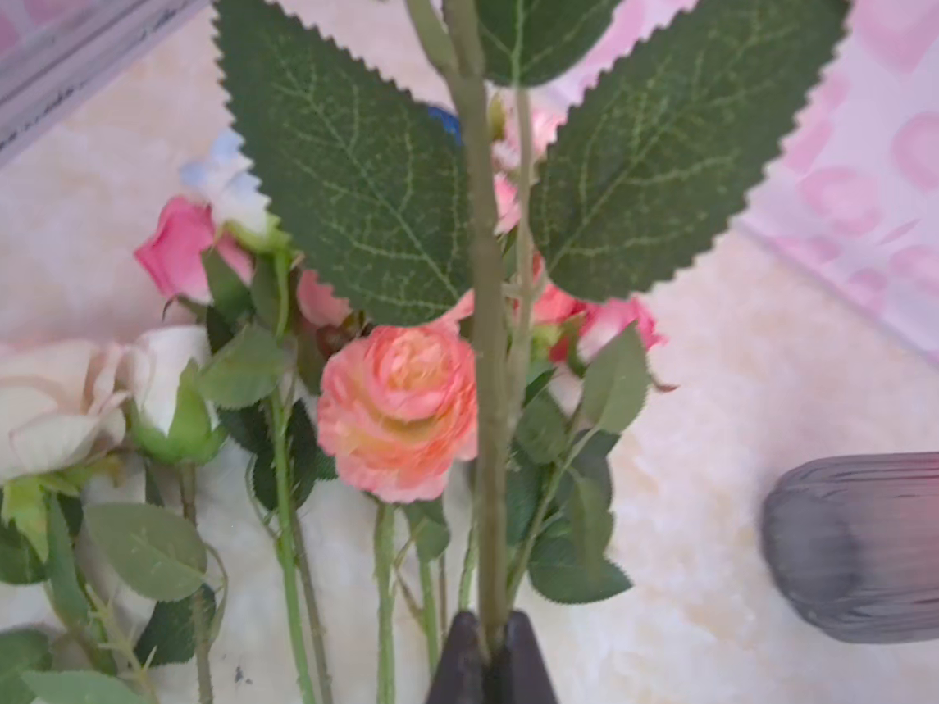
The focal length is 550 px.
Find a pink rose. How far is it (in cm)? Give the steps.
Position in the image: (170, 256)
Edge pixels: (155, 283), (217, 234)
Size in pixels = sqrt((217 - 155)^2 + (283 - 234)^2) = 79 px
Physical size ≈ 3.8 cm
Depth = focal length * physical size / size in pixels = 550 * 3.8 / 79 = 26.5 cm
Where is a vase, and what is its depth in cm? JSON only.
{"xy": [919, 546], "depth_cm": 27.9}
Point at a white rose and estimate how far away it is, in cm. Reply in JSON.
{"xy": [17, 413], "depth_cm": 20.4}
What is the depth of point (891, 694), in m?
0.355
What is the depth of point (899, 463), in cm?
30.9
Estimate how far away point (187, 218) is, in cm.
26.5
